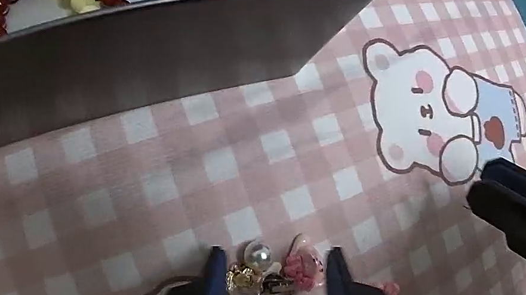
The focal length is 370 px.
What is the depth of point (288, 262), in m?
0.138
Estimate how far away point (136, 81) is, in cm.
10.5
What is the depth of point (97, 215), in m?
0.118
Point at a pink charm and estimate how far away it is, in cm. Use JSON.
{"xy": [303, 267], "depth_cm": 14.0}
